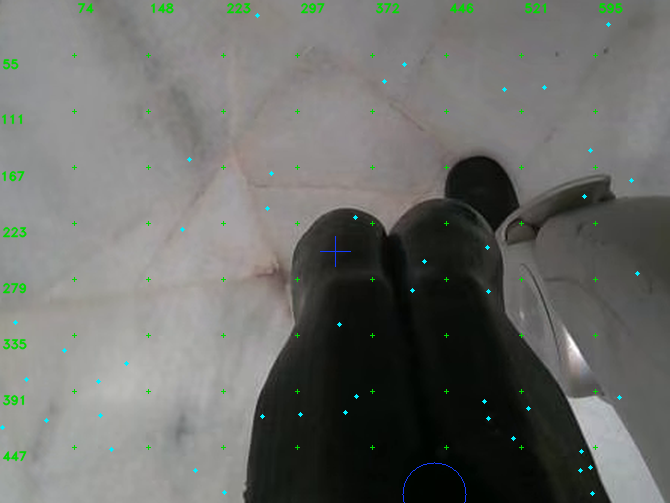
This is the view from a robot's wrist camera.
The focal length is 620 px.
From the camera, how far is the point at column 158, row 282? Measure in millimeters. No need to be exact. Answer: 665 mm
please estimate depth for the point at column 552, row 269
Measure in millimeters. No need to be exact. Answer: 220 mm
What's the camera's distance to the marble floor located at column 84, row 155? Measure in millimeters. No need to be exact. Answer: 651 mm
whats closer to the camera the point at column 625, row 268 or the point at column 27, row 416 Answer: The point at column 625, row 268
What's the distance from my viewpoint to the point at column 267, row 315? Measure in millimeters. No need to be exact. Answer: 654 mm
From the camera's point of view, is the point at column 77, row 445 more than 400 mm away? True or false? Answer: True
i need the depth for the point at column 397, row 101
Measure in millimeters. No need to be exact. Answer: 594 mm
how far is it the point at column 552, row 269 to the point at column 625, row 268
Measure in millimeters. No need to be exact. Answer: 57 mm
